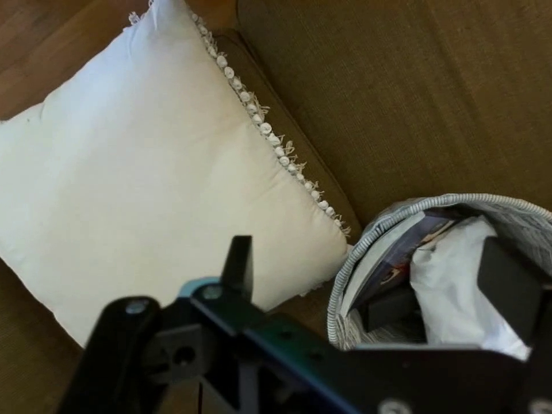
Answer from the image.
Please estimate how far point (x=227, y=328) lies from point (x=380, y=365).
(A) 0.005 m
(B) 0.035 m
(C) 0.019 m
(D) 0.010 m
B
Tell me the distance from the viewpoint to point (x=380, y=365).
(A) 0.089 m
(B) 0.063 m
A
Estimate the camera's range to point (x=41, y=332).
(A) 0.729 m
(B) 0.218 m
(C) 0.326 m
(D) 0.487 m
A
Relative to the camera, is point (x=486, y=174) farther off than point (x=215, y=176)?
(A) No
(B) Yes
B
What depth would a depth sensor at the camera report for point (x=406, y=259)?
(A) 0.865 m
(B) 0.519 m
B
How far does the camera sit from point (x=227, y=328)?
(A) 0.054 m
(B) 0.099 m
B
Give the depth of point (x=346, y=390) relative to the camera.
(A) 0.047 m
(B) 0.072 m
B
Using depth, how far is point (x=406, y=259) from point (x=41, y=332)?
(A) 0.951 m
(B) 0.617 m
B
